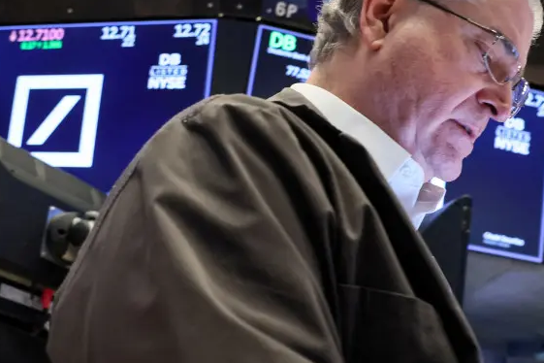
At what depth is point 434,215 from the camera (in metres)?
2.08

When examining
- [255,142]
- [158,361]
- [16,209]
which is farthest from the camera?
[16,209]

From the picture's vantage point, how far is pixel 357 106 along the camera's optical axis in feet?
3.93

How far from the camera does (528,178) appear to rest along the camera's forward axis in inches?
141

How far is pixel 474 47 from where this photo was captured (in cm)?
123

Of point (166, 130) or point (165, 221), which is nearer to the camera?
point (165, 221)

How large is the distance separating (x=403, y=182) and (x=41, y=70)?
274cm

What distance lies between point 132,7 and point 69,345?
3.03 metres

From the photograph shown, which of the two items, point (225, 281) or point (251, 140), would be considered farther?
point (251, 140)

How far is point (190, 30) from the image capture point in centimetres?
353

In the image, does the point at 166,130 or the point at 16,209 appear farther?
the point at 16,209

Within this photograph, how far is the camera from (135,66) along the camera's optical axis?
353cm

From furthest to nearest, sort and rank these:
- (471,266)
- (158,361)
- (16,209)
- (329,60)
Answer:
(471,266) > (16,209) > (329,60) > (158,361)

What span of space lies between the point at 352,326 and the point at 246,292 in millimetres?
170

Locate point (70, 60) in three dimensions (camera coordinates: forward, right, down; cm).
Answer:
(363, -86, -51)

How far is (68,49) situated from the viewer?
3.64 metres

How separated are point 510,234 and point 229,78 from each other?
1.37m

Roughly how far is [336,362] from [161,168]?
244 millimetres

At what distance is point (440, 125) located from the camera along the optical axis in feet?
4.10

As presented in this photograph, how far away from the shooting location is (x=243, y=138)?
32.3 inches

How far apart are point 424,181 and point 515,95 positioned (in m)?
0.36

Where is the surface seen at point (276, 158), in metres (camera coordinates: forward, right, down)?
(0.80, 0.01, -0.02)

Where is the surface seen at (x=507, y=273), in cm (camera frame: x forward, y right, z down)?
(374, 109, 42)
